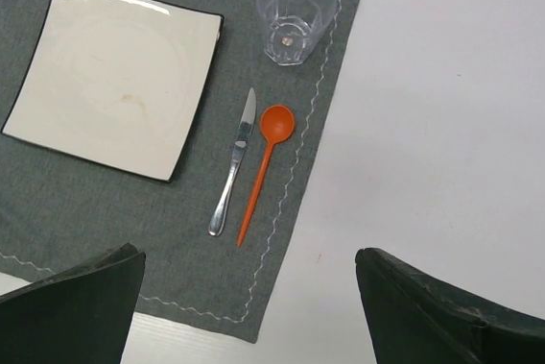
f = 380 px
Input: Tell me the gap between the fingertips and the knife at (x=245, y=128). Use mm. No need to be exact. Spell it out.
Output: Three hundred thirty-five millimetres.
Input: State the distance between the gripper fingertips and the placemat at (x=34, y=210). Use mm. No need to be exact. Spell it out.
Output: Four hundred five millimetres.
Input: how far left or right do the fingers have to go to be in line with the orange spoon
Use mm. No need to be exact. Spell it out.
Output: Right by thirty millimetres.
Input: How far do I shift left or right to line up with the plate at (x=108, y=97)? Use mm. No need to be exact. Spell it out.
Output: Left by one hundred seventy-six millimetres.
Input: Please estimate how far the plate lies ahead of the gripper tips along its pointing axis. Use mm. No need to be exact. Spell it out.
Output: Three hundred ten millimetres.
